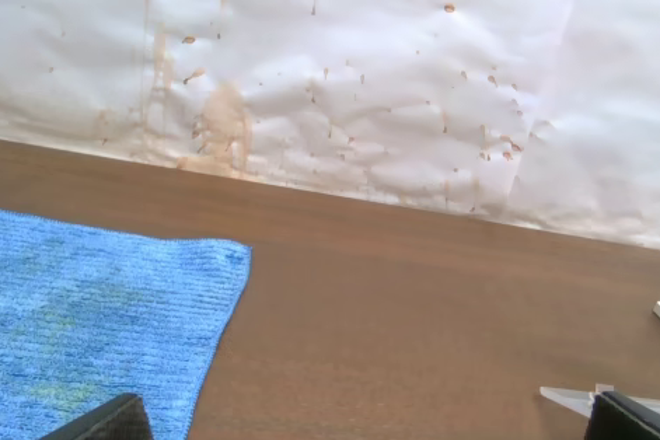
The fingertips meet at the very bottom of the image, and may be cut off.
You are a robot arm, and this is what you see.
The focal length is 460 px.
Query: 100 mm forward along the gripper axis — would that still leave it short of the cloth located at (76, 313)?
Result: yep
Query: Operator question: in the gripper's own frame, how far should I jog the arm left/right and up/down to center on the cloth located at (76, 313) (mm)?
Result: 220 mm to the left; 113 mm down
